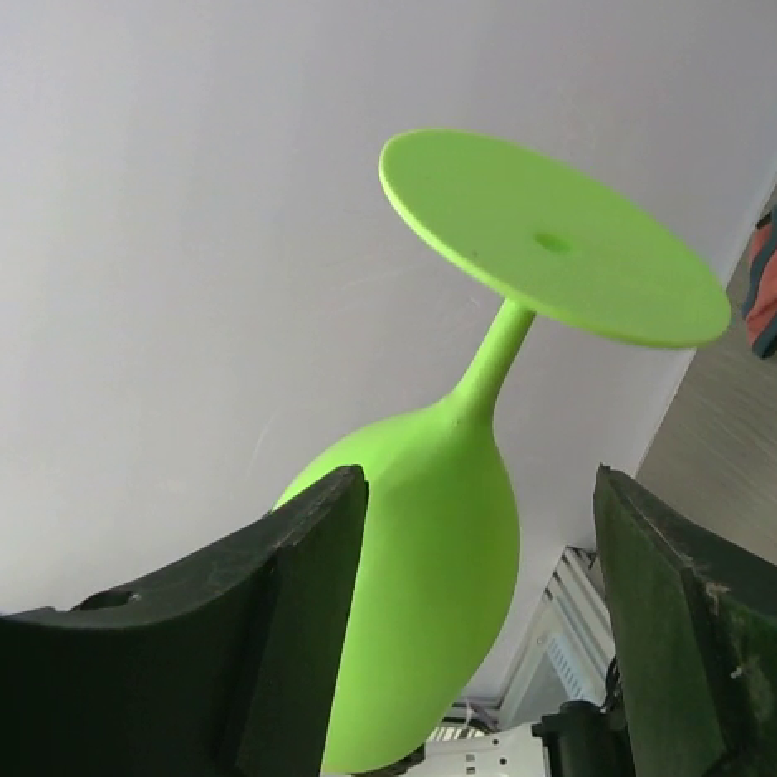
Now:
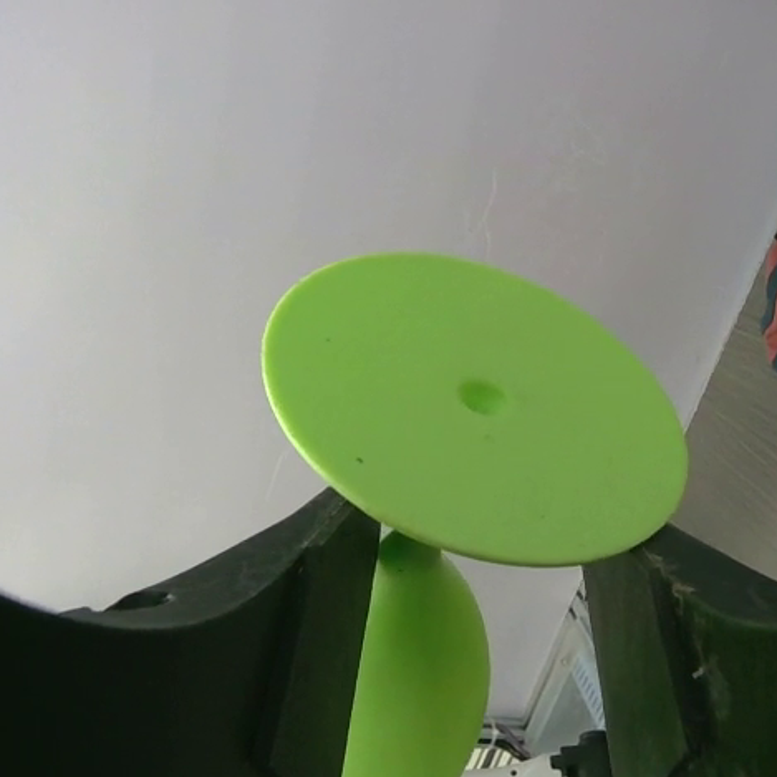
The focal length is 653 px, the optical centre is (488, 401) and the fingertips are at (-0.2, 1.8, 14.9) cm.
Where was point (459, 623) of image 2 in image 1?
[493, 527]
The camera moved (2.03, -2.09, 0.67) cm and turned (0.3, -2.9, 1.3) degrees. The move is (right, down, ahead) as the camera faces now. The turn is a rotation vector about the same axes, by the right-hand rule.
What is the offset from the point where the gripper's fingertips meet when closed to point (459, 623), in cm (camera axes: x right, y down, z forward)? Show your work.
Match in image 1: (493, 527)
Lens distortion: small
Without the rotation = (493, 527) rotated by (-0.3, 2.9, -1.3) degrees = (529, 530)
Parallax in y = 530 − 623 = -93 px
Pixels from centre = 530 − 401 = 129 px
Depth = (focal length × move down − pixels from centre × move ahead) / parallax = (653 × (-2.09) − 129 × 0.67) / (-93) = (-1364.77 − 86.43) / (-93) = -1451.2 / (-93) = 15.6 cm
Right of the camera = (x − centre x) × depth / focal length = (459 − 488) × 15.6 / 653 = -0.7 cm
Down from the camera = (y − centre y) × depth / focal length = (623 − 401) × 15.6 / 653 = 5.3 cm
Offset = (right, down, depth) − fingertips = (-0.7, 5.3, 15.6) − (-0.2, 1.8, 14.9) = (-0.5, 3.5, 0.7) cm
Would the fingertips close on that exact spot? no
